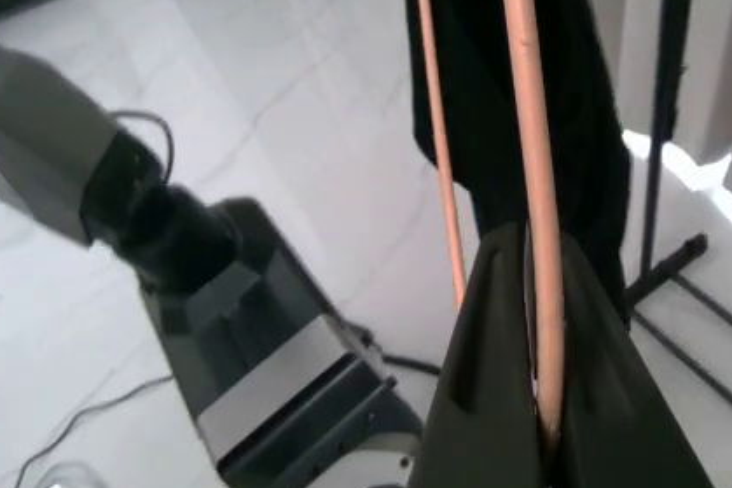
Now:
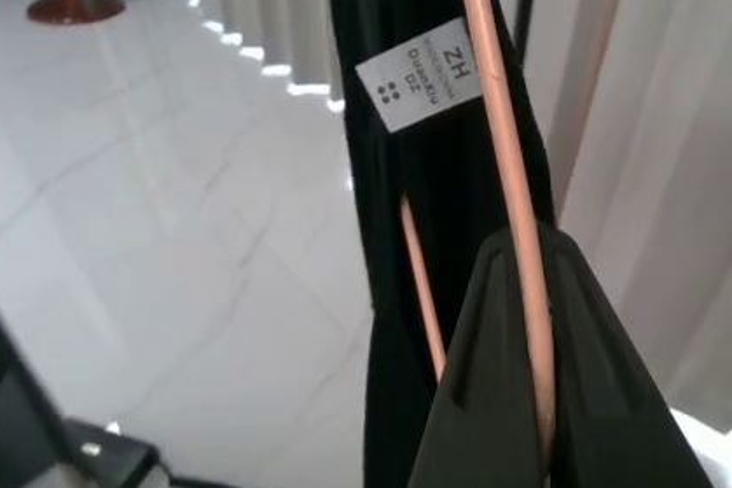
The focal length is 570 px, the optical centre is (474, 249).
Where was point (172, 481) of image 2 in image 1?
[384, 358]
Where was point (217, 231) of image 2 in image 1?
[399, 145]
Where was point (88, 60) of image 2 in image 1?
out of view
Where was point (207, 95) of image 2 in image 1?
[377, 17]
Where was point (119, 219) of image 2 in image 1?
[318, 140]
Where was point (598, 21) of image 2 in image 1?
out of view
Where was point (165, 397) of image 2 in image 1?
[371, 291]
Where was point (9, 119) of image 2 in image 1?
[224, 62]
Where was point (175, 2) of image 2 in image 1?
out of view
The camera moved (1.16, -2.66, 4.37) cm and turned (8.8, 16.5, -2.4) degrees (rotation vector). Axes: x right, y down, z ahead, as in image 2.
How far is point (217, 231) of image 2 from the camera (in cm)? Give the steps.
Match in image 1: (399, 145)
Lens distortion: small
Without the rotation = (399, 145) rotated by (-8.8, -16.5, 2.4) degrees = (226, 223)
Shift in x = 226 - 217 = 9 px, too small to triangulate
Estimated depth ~ 162.6 cm
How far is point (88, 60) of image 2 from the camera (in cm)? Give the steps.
Match in image 1: out of view, so can't triangulate
Estimated depth ~ 220.3 cm
